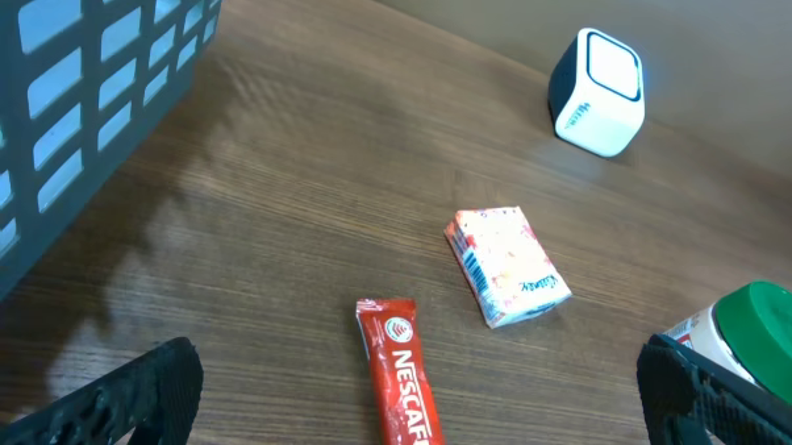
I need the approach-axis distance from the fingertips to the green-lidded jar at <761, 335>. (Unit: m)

0.094 meters

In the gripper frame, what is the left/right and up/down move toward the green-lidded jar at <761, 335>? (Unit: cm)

Right 17.3 centimeters; down 7.9 centimeters

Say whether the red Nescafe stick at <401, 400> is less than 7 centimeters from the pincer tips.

Nope

